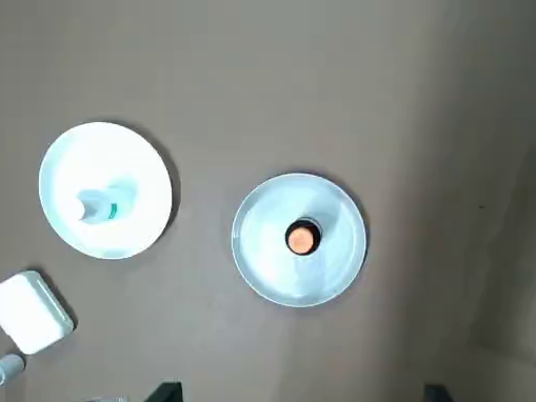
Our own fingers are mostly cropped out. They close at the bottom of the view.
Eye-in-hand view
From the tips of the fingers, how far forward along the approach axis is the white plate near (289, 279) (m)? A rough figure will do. Estimated 0.43 meters.
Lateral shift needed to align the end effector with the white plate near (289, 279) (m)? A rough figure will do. Roughly 0.05 meters to the left for the white plate near (289, 279).
